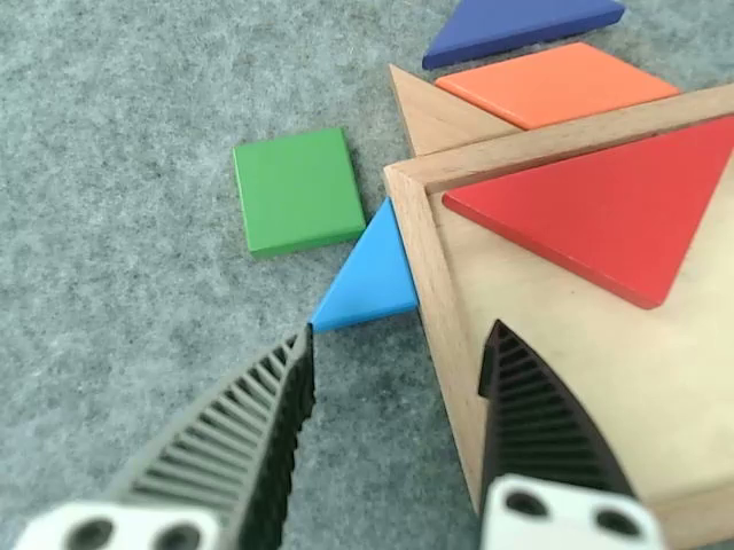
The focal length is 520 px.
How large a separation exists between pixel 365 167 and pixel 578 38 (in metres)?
0.083

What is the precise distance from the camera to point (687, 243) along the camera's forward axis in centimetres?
13.5

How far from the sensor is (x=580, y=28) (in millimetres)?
164

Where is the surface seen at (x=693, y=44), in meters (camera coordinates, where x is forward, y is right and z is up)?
(0.169, 0.110, 0.073)

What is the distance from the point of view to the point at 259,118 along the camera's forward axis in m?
0.153

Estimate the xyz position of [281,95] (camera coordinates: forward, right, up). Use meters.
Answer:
(0.155, -0.022, 0.051)

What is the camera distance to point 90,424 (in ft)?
0.434

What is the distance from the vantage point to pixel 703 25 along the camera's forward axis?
171 millimetres

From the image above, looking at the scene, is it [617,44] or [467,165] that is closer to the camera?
[467,165]

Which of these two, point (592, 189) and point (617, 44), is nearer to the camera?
point (592, 189)

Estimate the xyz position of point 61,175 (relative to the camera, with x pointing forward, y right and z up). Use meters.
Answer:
(0.148, -0.083, 0.026)

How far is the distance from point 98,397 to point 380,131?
105mm

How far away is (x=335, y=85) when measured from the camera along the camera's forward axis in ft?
0.515

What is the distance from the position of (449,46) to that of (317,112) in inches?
1.80

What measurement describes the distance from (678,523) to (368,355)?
84 millimetres

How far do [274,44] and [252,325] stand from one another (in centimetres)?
8.6

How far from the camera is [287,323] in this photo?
0.139m

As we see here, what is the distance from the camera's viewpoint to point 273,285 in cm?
14.1

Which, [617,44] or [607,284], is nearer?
[607,284]

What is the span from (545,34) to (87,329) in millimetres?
159

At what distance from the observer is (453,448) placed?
0.135 metres
